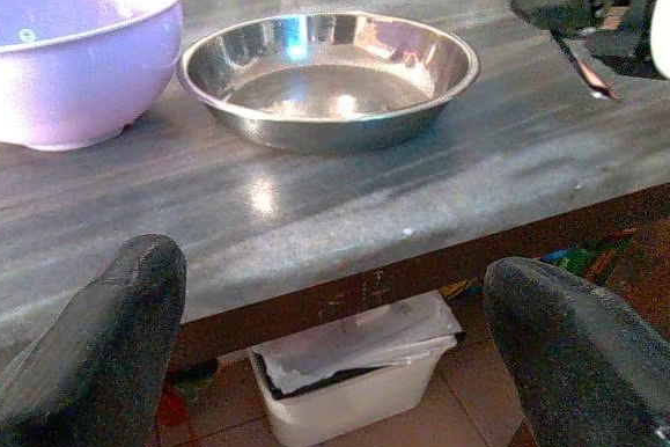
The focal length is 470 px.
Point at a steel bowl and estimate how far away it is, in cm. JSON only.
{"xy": [352, 82], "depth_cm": 27.5}
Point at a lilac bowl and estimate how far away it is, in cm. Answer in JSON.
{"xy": [46, 60], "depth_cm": 18.6}
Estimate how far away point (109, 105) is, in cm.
21.9
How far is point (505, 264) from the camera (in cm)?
9.6
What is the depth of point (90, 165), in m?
0.23
